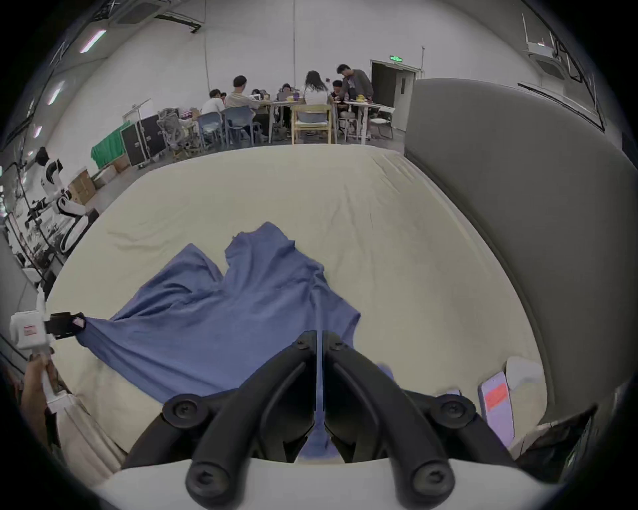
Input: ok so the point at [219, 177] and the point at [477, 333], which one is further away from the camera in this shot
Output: point at [219, 177]
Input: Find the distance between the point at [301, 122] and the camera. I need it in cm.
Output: 222
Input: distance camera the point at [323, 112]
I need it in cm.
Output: 204
